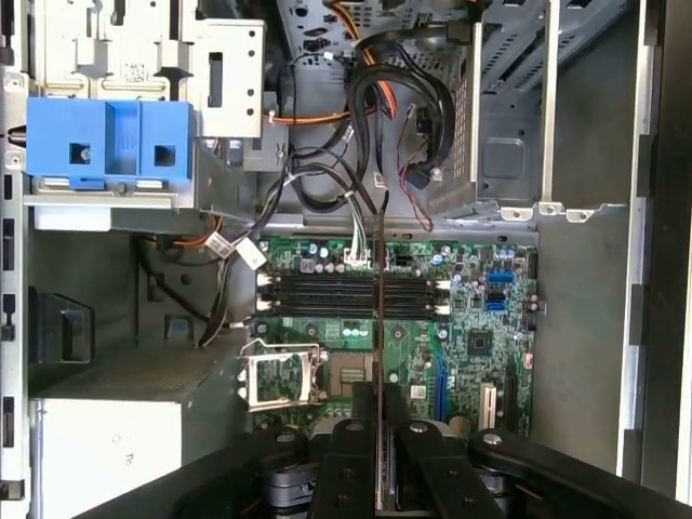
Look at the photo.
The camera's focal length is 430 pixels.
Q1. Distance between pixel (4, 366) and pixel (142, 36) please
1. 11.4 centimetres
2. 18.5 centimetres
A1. 2. 18.5 centimetres

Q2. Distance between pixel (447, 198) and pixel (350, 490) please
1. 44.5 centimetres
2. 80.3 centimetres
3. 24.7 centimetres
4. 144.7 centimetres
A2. 3. 24.7 centimetres

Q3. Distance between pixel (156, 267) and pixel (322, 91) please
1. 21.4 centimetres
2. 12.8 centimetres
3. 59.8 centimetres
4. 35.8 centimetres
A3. 1. 21.4 centimetres

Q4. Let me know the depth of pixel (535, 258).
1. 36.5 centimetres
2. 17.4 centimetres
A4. 1. 36.5 centimetres

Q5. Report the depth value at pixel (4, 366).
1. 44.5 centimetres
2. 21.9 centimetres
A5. 2. 21.9 centimetres

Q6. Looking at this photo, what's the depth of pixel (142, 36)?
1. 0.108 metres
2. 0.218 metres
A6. 2. 0.218 metres

